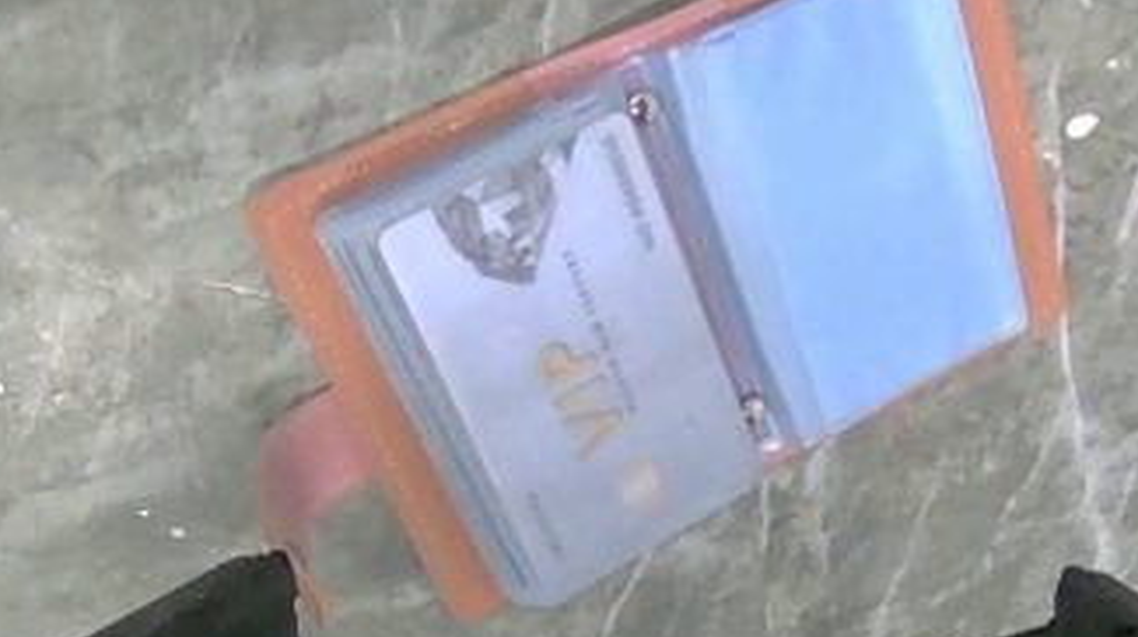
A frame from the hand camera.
Question: i wonder if the card holder @ (656, 257) is wider than 5.2 cm
True or false?
Answer: True

Question: How long is the card holder @ (656, 257)? In centimetres, please.
Answer: 17.6 cm

Question: Give me the depth of the card holder @ (656, 257). In centimetres, please.
Answer: 30.2 cm

